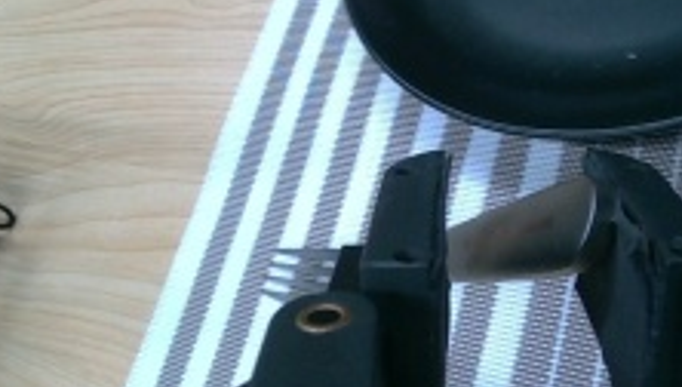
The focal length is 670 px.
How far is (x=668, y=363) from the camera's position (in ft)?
0.240

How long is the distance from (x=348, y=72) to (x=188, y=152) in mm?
81

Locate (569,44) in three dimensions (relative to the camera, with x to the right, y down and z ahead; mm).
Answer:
(78, -51, 217)

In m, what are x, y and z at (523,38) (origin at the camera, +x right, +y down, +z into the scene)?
(0.065, -0.055, 0.227)

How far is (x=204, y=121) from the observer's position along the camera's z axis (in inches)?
12.10

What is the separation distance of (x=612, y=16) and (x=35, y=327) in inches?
10.59

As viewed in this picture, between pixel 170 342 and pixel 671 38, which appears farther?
pixel 170 342

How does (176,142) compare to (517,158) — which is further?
(176,142)

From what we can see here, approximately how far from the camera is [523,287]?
204 millimetres

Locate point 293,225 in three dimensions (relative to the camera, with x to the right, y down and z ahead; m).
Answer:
(-0.017, 0.012, 0.261)

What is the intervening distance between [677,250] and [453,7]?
7.44 inches

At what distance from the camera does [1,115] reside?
390 millimetres

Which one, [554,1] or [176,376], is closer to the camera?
[554,1]

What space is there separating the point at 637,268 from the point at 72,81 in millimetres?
344

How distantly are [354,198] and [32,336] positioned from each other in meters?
0.160

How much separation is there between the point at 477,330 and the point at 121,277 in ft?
0.528

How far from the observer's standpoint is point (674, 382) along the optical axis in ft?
0.242

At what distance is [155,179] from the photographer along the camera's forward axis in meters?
0.310

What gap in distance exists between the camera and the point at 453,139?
0.237 meters

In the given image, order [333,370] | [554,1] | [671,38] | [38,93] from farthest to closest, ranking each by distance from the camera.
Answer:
1. [38,93]
2. [554,1]
3. [671,38]
4. [333,370]

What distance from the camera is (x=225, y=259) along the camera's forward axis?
0.894 feet

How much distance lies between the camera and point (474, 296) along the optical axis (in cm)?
21.1

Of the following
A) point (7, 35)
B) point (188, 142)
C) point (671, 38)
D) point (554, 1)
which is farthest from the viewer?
point (7, 35)
